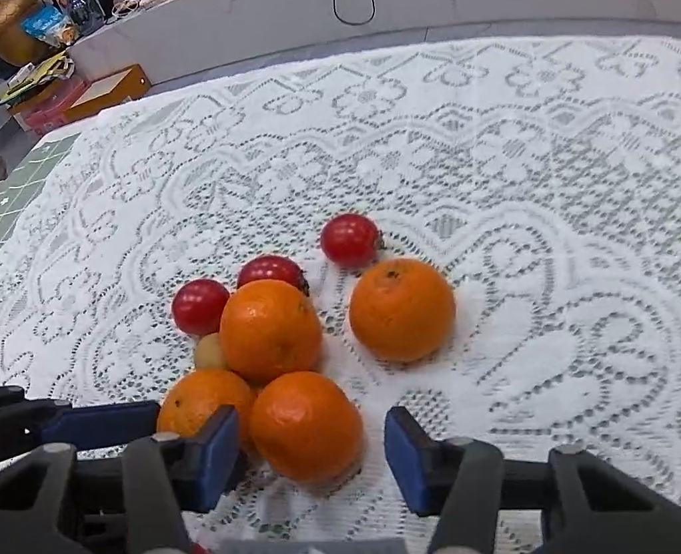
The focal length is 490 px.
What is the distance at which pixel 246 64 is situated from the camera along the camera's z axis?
1.562m

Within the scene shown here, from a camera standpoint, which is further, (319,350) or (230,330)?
(319,350)

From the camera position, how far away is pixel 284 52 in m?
1.520

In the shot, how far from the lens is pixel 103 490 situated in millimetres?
83

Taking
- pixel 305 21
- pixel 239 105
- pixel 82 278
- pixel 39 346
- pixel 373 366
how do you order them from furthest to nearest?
pixel 305 21
pixel 239 105
pixel 82 278
pixel 39 346
pixel 373 366

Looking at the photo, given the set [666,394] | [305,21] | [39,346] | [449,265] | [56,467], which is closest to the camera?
[56,467]

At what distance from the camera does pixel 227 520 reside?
192 mm

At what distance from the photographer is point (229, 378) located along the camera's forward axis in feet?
0.656

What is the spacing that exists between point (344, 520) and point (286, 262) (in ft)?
0.416

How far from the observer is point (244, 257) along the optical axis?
300mm

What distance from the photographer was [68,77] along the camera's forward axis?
5.587 ft

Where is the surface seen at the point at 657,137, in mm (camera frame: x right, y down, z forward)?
(200, -89, 260)

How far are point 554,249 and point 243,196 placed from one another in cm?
20.8

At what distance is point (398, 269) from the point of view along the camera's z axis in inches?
8.15

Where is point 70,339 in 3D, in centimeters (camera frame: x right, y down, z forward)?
(-18.2, 4.1, 30.1)

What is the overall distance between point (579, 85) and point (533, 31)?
1099mm

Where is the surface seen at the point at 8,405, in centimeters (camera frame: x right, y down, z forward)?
(-13.3, 5.1, 16.4)

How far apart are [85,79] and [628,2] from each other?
199.6 centimetres

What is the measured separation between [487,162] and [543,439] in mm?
172

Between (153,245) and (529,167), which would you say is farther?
(153,245)

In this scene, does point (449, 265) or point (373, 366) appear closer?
point (373, 366)

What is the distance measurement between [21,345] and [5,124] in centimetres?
262.5

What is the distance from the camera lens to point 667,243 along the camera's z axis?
213 millimetres
